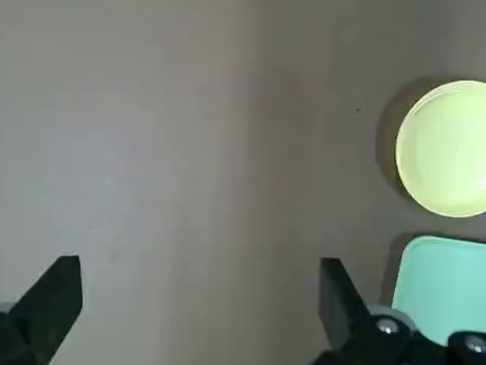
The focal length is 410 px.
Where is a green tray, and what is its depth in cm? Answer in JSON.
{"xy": [456, 283], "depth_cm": 57.2}
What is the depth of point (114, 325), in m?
0.558
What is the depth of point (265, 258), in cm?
55.9
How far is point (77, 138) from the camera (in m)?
0.533
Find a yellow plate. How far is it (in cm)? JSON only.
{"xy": [463, 139], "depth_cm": 55.4}
